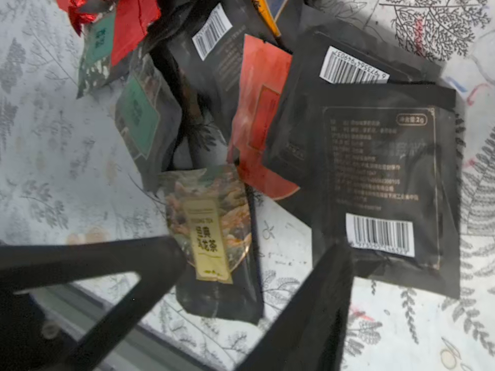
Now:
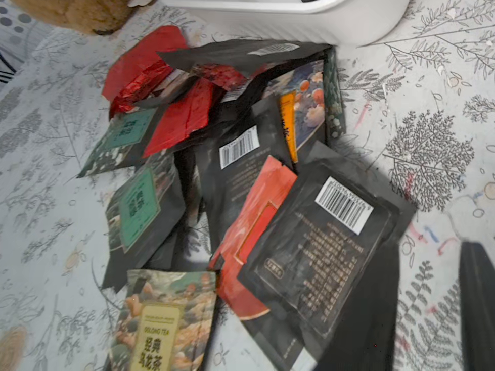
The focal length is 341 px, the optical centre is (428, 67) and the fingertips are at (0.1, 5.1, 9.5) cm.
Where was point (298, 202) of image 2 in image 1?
[301, 81]
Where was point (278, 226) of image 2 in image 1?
[288, 109]
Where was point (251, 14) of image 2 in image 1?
out of view
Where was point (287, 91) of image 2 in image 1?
out of view
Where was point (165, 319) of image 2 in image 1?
[204, 210]
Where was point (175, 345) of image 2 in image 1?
[222, 230]
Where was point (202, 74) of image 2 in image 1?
out of view
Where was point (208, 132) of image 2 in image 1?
[170, 22]
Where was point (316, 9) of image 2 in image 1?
out of view
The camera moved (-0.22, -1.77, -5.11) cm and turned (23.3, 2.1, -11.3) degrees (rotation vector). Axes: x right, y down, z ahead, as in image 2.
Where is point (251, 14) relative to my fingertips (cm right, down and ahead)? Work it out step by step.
Match in image 1: out of view, so can't triangulate
Depth by eye ≈ 25.9 cm
Right of the camera ≈ -13.5 cm
Down from the camera ≈ -3.8 cm
Offset = (right, down, depth) − fingertips = (-13.5, -3.8, 25.9) − (0.1, 5.1, 9.5) = (-13.6, -8.9, 16.4) cm
Would the fingertips close on that exact spot? no
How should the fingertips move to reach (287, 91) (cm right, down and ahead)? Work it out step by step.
Match in image 1: out of view, so can't triangulate
Depth by eye ≈ 25.4 cm
Right of the camera = (x − centre x) × depth / focal length = (287 − 428) × 25.4 / 341 = -10.5 cm
Down from the camera = (y − centre y) × depth / focal length = (91 − 67) × 25.4 / 341 = 1.8 cm
Offset = (right, down, depth) − fingertips = (-10.5, 1.8, 25.4) − (0.1, 5.1, 9.5) = (-10.6, -3.3, 15.9) cm
Would the fingertips close on that exact spot? no
